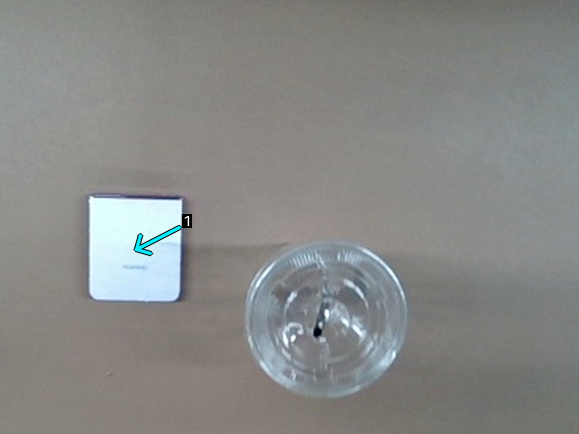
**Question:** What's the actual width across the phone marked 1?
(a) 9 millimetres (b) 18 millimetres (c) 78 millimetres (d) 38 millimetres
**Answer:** (c)

